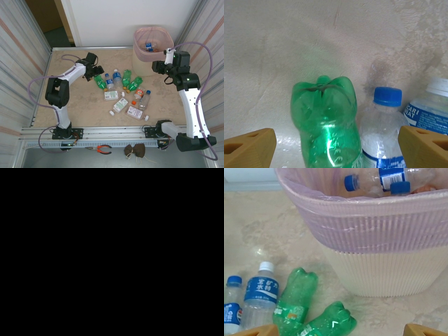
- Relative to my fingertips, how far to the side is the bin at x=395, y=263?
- right: 71 mm
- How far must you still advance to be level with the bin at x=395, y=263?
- 183 mm
